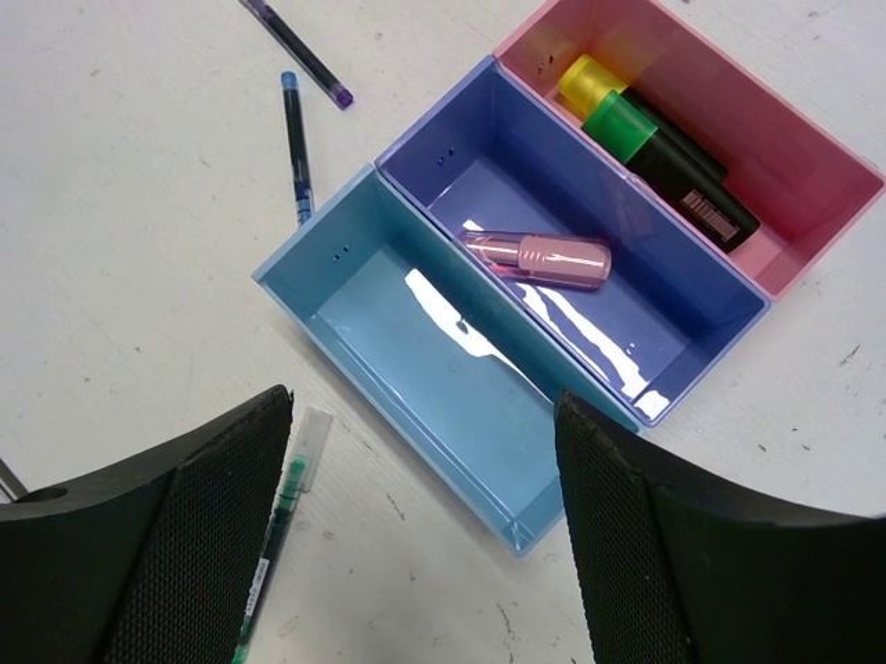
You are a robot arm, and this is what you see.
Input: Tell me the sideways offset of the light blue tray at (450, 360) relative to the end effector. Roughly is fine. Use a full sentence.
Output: In the left-right direction, the light blue tray at (450, 360) is displaced from the claw by 1cm right.
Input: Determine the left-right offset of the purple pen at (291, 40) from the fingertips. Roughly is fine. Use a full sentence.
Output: Centering the tool tip on the purple pen at (291, 40) calls for a sideways translation of 9cm left.
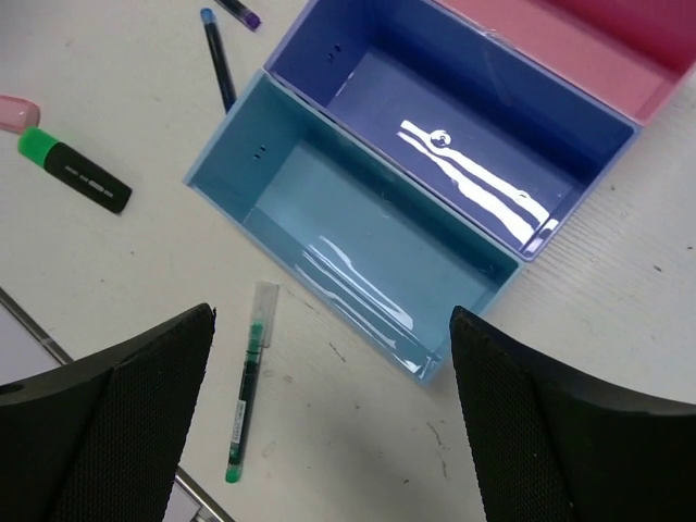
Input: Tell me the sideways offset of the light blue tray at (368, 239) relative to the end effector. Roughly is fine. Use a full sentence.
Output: In the left-right direction, the light blue tray at (368, 239) is displaced from the claw by 2cm right.
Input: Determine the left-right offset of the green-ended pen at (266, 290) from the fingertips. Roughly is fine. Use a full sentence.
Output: Centering the tool tip on the green-ended pen at (266, 290) calls for a sideways translation of 5cm left.
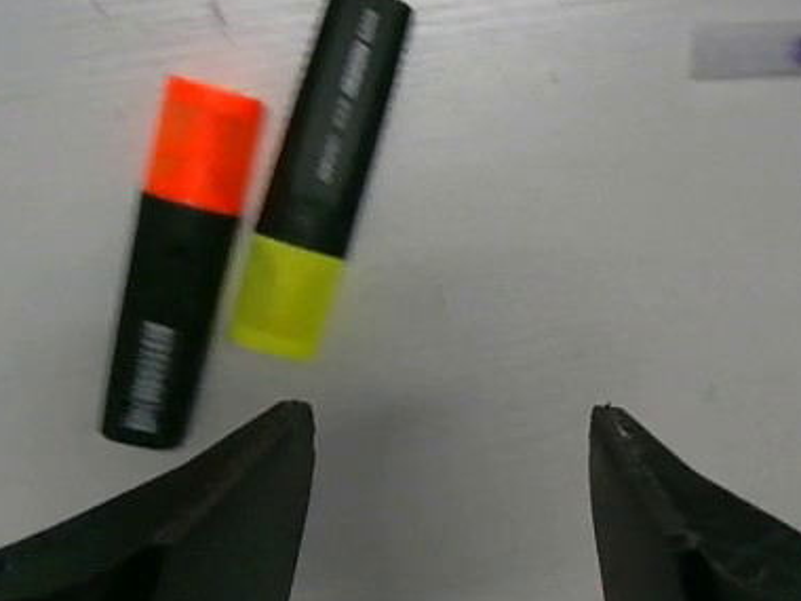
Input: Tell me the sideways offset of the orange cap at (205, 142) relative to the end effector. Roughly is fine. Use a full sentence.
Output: In the left-right direction, the orange cap at (205, 142) is displaced from the claw by 7cm left.
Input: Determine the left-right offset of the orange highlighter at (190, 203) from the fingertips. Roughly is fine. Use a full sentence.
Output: Centering the tool tip on the orange highlighter at (190, 203) calls for a sideways translation of 7cm left.
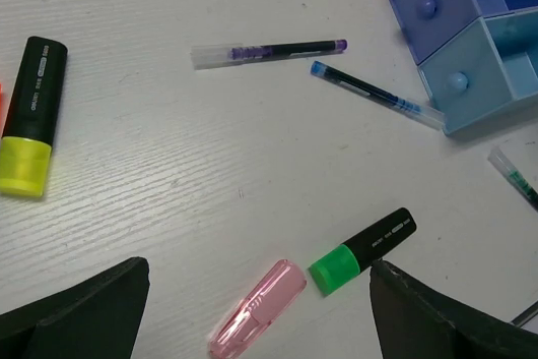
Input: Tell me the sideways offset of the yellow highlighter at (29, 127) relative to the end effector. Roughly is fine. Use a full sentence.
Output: In the left-right direction, the yellow highlighter at (29, 127) is displaced from the claw by 14cm left.
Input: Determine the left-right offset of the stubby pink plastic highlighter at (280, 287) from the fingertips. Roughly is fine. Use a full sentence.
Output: Centering the tool tip on the stubby pink plastic highlighter at (280, 287) calls for a sideways translation of 1cm right.
